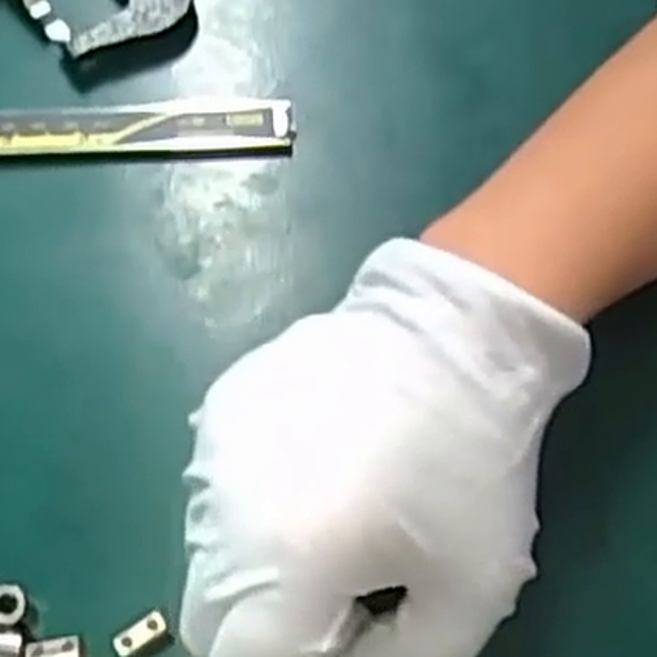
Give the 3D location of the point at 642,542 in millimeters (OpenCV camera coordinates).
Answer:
(86, 58, 314)

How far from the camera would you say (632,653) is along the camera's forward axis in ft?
1.020

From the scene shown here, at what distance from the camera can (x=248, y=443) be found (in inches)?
10.88

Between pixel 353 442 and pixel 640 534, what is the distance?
0.098 meters

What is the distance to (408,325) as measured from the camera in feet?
0.924

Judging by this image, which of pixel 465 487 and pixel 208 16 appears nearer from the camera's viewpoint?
pixel 465 487

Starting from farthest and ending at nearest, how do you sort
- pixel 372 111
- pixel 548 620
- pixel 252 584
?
pixel 372 111 → pixel 548 620 → pixel 252 584

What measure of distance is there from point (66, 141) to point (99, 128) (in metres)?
0.011

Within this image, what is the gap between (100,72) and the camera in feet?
1.275

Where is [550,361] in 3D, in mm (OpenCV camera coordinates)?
(54, 8, 281)

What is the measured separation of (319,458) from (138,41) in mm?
184

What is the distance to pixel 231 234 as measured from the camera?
1.183 feet

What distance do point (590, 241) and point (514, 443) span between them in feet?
0.186

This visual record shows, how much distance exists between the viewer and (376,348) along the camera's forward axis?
282 mm

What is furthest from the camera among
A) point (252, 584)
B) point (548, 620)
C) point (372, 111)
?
point (372, 111)

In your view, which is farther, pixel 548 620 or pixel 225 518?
pixel 548 620

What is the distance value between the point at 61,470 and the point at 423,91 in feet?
0.558

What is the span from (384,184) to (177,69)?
0.274 feet

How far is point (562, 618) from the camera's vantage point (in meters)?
0.313

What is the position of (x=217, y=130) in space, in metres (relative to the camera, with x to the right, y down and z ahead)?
(-0.036, -0.064, 0.372)

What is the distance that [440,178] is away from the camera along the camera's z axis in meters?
0.369

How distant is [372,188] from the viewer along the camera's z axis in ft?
1.203

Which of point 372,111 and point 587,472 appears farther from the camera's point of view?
point 372,111
